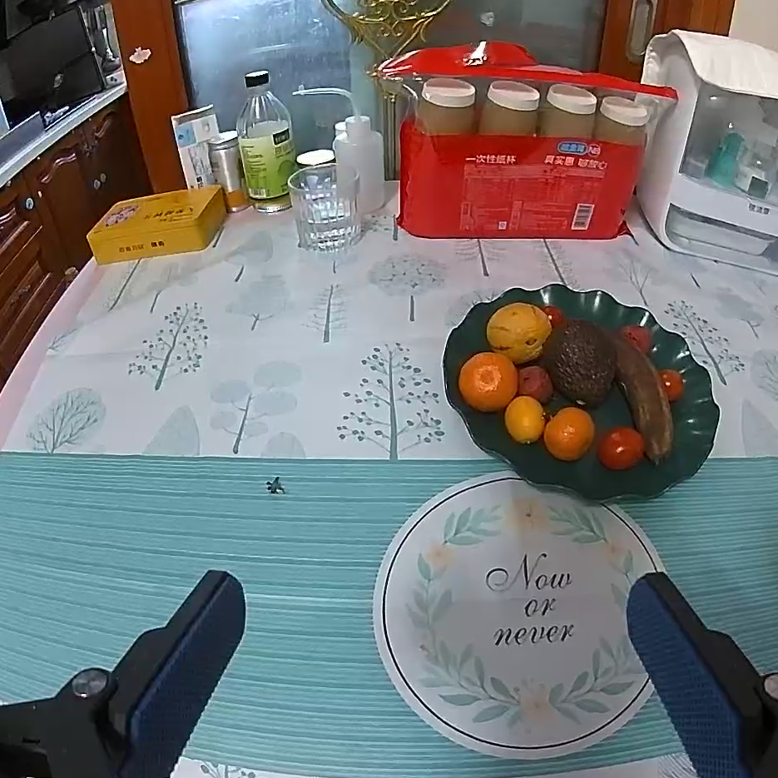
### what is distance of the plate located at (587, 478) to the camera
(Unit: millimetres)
368mm

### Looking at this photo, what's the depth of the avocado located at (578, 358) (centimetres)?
38.2cm

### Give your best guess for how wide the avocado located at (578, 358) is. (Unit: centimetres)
6.2cm

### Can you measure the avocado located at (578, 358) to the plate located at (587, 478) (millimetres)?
93mm

